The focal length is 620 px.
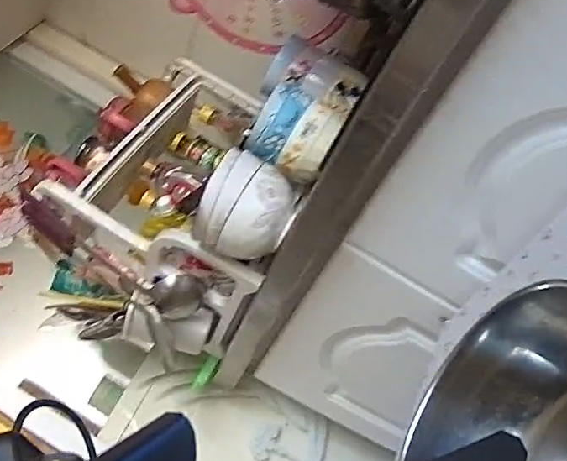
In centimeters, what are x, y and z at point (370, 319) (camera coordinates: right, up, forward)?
(10.4, -10.7, 74.1)

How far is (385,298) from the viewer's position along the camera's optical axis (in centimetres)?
70.5

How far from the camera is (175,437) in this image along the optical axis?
0.389 ft

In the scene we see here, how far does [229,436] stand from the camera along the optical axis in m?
0.976

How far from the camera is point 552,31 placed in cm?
42.5

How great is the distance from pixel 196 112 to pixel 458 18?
745 millimetres

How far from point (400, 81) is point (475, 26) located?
78mm

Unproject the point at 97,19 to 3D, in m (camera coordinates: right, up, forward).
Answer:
(-0.415, 0.453, 1.264)

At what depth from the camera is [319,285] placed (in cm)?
74.1

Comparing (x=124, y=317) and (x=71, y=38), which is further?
(x=71, y=38)

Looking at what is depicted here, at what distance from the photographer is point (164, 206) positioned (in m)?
0.798

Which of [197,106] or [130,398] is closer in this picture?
[130,398]

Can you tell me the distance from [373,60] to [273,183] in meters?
0.390

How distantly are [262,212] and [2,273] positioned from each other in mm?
558

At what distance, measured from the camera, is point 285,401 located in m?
1.023

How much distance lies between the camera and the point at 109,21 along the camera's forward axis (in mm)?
1256

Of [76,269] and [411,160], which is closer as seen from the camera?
[411,160]
